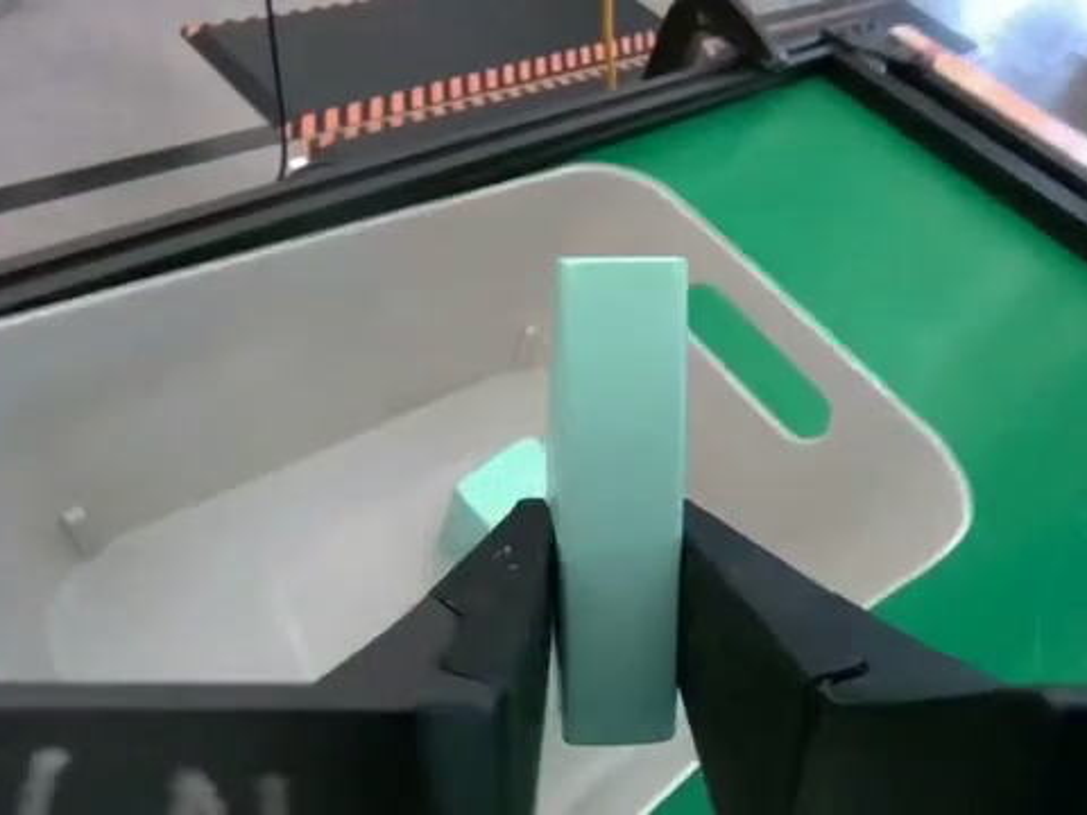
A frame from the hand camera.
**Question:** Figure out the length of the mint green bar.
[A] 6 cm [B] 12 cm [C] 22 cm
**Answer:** A

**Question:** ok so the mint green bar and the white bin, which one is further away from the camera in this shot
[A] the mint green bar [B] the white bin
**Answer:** B

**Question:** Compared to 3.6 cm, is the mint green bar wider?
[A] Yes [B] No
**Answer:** B

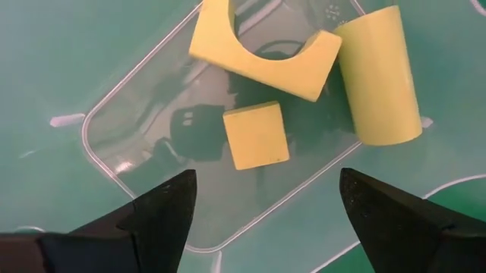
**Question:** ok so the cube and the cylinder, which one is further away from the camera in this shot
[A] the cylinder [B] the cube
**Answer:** B

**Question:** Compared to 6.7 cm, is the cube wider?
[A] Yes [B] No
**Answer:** B

